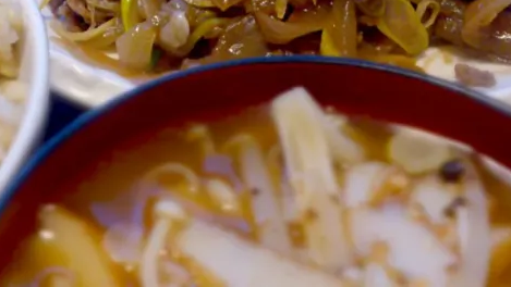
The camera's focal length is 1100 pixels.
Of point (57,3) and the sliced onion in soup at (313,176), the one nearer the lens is the sliced onion in soup at (313,176).
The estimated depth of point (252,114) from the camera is 8 in.
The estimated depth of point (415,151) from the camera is 7 in.
